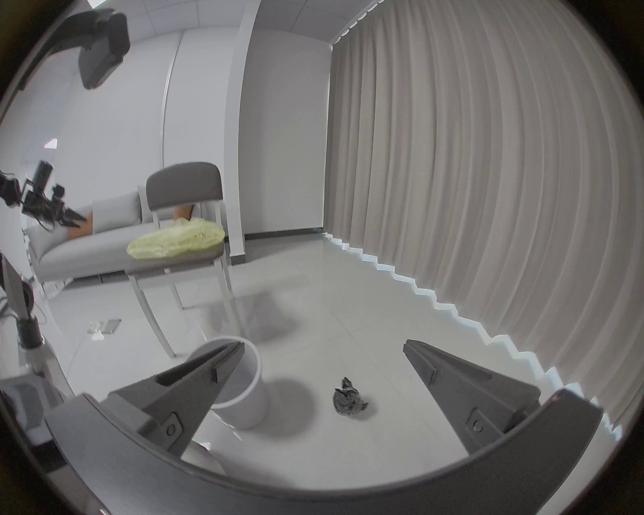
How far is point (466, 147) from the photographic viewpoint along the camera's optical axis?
2.238 ft

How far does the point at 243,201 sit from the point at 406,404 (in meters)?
2.286

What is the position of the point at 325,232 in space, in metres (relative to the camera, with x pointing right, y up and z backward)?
(0.061, 0.374, -2.557)

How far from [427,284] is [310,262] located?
987 mm

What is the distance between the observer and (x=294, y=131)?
74.20 inches

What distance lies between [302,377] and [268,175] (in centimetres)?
209.4

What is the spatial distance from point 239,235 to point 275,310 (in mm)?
822

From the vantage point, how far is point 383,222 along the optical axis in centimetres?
139.4

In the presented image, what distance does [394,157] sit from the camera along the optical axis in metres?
1.168

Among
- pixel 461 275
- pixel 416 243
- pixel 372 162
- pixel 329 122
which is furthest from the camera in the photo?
pixel 329 122

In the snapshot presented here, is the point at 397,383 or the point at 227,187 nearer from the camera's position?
the point at 397,383

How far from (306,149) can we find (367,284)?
1864mm

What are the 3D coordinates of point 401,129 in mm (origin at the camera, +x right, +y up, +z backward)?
(618, 992, -1082)

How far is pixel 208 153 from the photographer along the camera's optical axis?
158.6 cm

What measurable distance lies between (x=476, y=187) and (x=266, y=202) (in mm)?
2076

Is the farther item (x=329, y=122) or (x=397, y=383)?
(x=329, y=122)

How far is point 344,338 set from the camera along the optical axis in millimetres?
775

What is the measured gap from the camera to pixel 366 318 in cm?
90.4

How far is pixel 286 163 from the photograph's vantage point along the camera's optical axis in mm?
1997

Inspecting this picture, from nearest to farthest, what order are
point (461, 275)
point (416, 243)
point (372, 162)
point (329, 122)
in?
1. point (461, 275)
2. point (416, 243)
3. point (372, 162)
4. point (329, 122)

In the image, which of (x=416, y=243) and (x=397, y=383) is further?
(x=416, y=243)

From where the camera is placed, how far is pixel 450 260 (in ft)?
2.899

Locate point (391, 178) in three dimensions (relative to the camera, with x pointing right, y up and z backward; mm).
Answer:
(547, 625, -1241)
